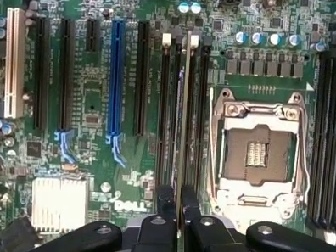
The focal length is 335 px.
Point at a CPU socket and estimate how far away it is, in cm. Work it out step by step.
Position in the image: (255, 152)
Edges: (211, 158), (305, 163)
Size in the image = √((305 − 211)² + (163 − 158)²) = 94 px
True size ≈ 7.5 cm
Distance from the camera = focal length × true size ÷ size in the image = 335 × 7.5 ÷ 94 = 26.7 cm
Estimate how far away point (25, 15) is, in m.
0.260
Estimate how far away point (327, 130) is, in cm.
26.4
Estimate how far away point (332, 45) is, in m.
0.258
